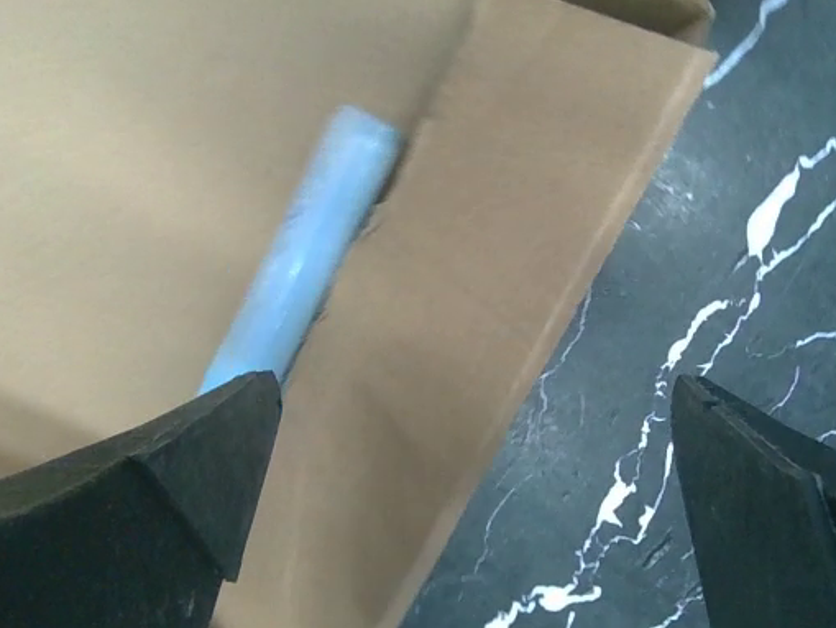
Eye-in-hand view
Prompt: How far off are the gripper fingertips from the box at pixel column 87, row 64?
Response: The separation between the fingertips and the box measures 5.2 inches.

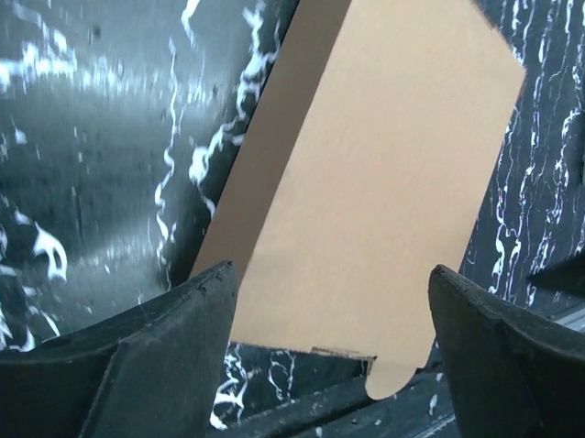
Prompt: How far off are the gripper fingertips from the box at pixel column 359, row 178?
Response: The separation between the fingertips and the box measures 3.8 inches.

